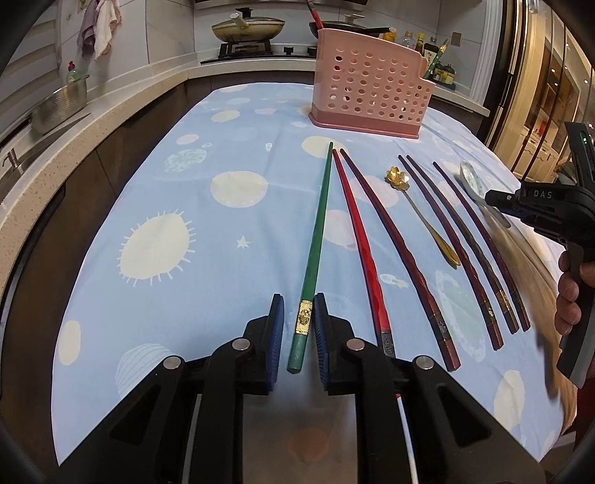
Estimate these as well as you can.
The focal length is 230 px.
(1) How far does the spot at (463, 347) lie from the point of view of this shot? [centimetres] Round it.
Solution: 11 cm
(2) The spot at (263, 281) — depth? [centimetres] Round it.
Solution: 13 cm
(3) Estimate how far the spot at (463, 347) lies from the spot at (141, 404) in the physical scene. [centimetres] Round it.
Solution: 17 cm
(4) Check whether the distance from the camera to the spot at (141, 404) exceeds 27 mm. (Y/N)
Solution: Y
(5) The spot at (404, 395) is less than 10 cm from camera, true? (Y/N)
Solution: Y
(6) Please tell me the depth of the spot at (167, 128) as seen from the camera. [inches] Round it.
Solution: 20 in
